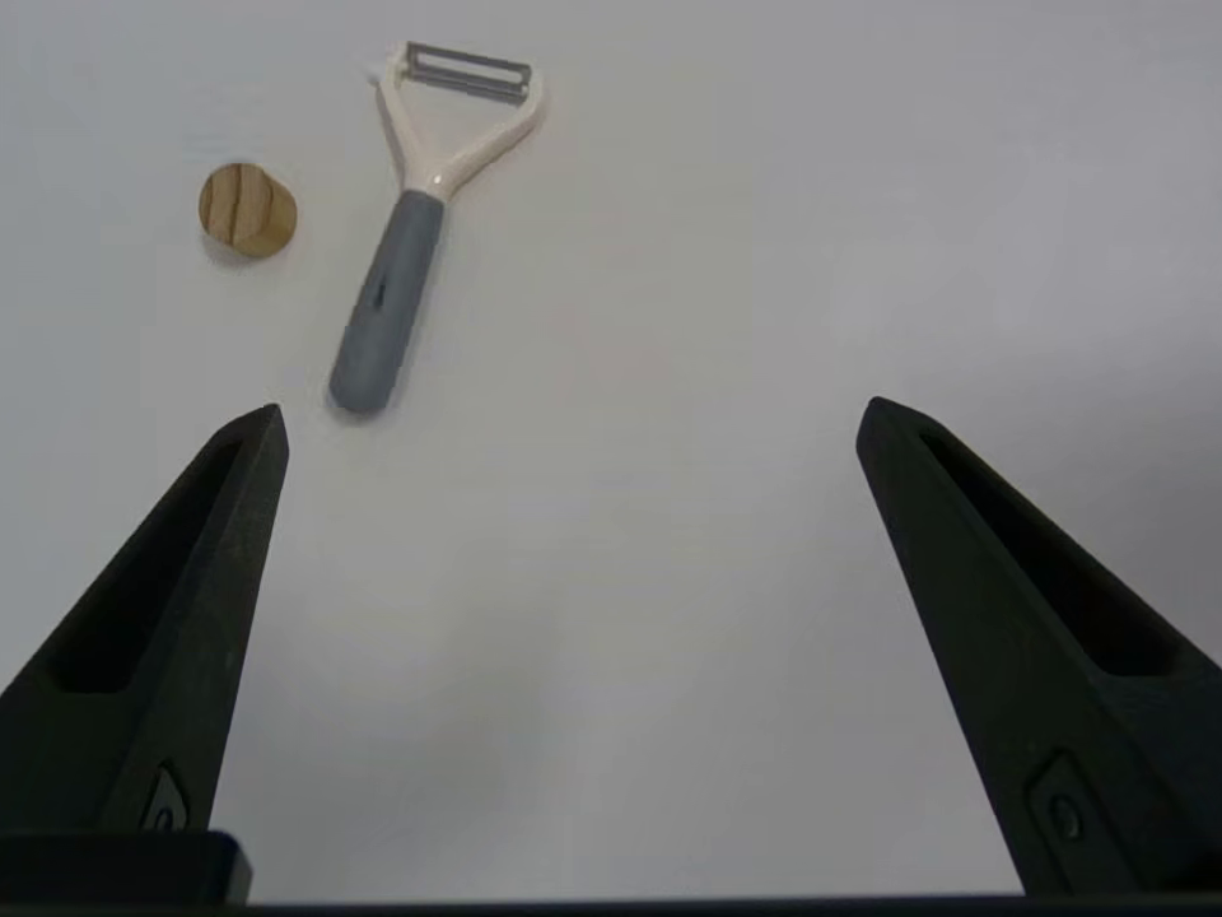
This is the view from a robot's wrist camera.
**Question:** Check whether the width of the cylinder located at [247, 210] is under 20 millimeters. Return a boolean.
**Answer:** false

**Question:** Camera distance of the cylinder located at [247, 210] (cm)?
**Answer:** The estimated depth of the cylinder located at [247, 210] from the camera is 31.4 centimeters.

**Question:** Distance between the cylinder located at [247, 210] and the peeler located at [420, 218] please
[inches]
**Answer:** The vector from the cylinder located at [247, 210] to the peeler located at [420, 218] has a length of 2.7 inches.

